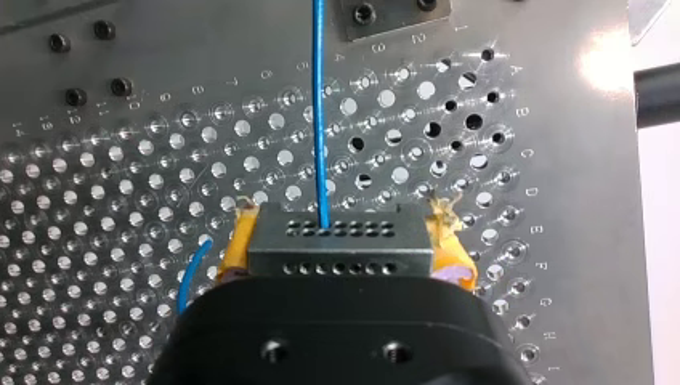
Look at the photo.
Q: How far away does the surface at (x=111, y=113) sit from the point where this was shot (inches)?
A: 11.1 in.
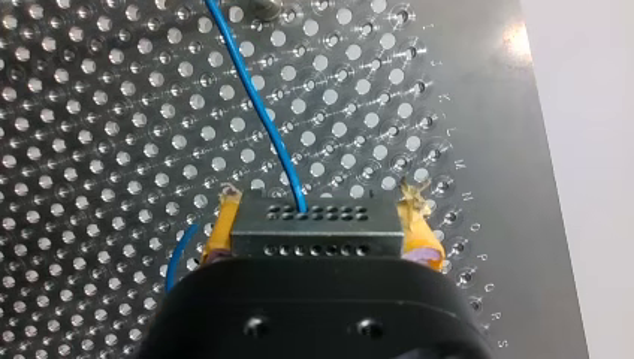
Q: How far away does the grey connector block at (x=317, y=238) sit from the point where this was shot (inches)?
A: 4.1 in.
